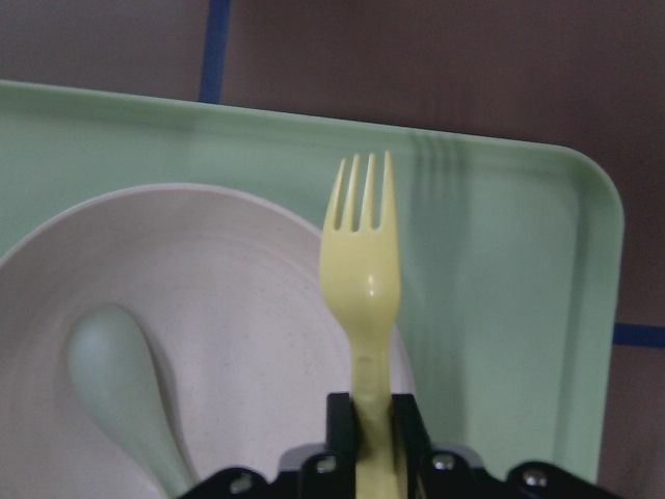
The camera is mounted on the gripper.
**Question:** Tell me how far into the scene the tray seen at 499,311 sits, measured from the camera. [mm] Roughly is fine.
**Answer:** 228

**Question:** please estimate depth for the fork seen at 365,269
[mm] Roughly is fine.
**Answer:** 168

**Question:** i need the depth for the spot at 474,176
[mm] Roughly is fine.
**Answer:** 231

**Question:** So how far away from us is the spot at 574,426 in this picture in mm? Roughly is fine.
**Answer:** 222

